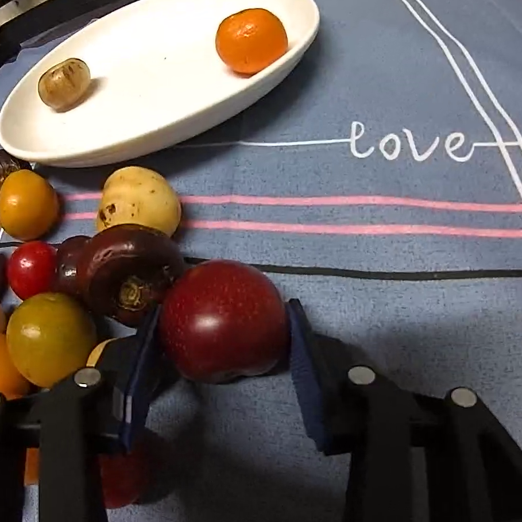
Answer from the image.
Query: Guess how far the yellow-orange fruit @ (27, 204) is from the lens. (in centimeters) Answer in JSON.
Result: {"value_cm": 16.7}
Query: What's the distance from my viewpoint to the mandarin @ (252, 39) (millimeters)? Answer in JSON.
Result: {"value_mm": 189}
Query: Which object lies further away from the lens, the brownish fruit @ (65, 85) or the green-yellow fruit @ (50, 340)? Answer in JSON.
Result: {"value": "brownish fruit"}
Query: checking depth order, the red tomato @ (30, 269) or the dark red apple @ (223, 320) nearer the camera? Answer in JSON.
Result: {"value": "dark red apple"}
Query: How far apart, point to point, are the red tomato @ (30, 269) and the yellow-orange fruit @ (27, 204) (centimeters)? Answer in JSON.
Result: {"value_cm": 4.3}
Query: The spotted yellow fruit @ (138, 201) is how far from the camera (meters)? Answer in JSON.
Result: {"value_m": 0.140}
